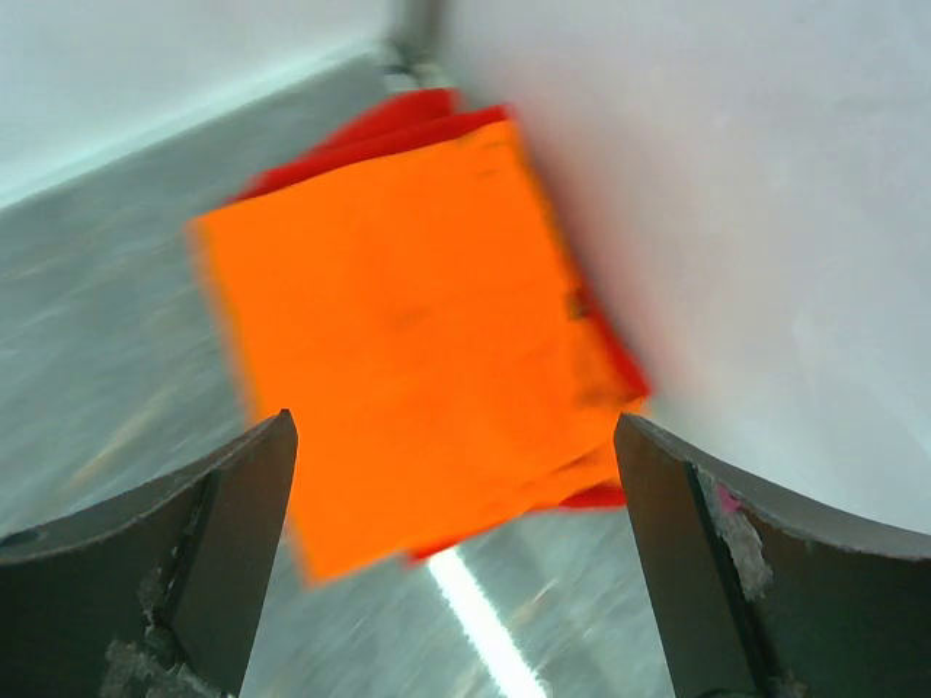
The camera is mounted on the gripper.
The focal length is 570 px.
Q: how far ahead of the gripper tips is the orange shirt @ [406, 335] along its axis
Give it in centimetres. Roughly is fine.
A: Roughly 14 centimetres.
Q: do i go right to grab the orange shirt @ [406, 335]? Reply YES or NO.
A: NO
